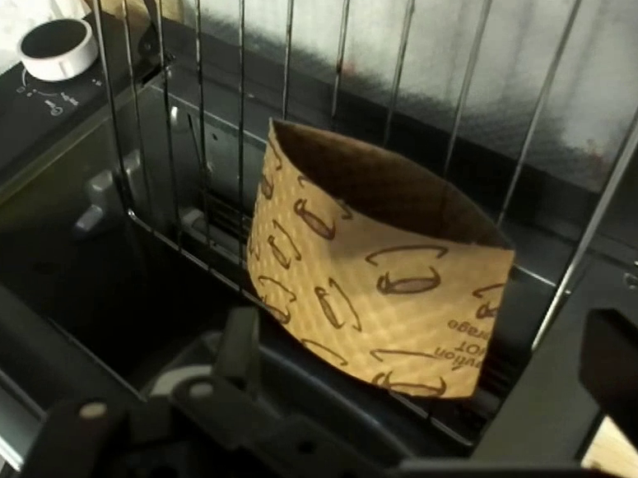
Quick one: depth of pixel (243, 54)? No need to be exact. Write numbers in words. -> Thirty-two centimetres.
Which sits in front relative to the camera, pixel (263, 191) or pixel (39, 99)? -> Pixel (263, 191).
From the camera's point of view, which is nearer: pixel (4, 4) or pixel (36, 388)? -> Pixel (36, 388).
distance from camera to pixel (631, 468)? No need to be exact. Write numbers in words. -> Thirty-eight centimetres.
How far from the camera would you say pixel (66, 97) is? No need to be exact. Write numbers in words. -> Thirty-four centimetres.
